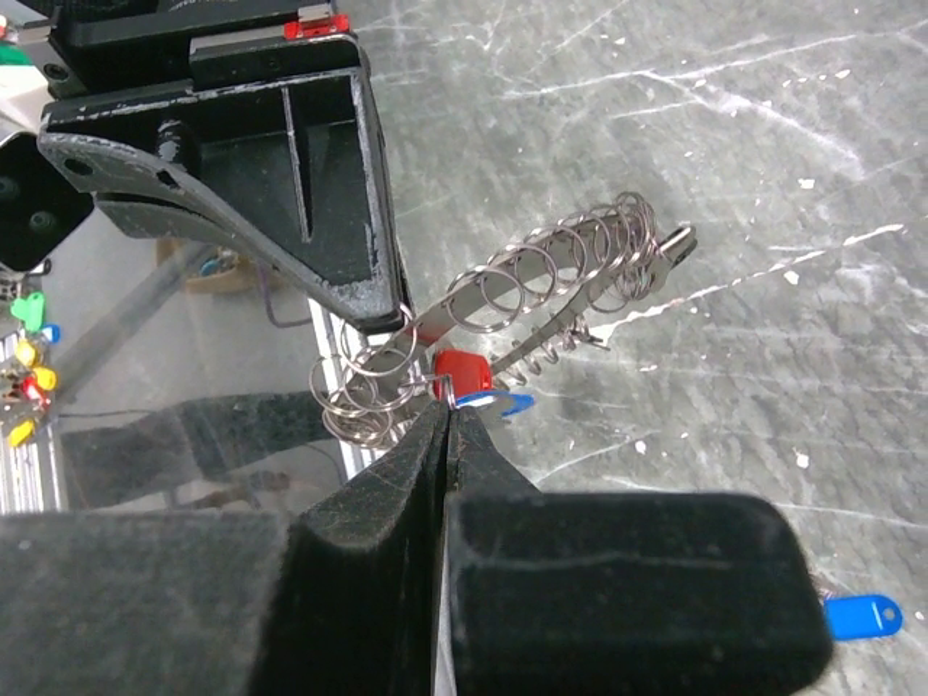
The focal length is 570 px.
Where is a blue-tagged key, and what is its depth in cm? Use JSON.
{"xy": [862, 616], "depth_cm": 31.9}
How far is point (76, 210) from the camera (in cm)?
21.7
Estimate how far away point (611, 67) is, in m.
0.407
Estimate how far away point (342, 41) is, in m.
0.167
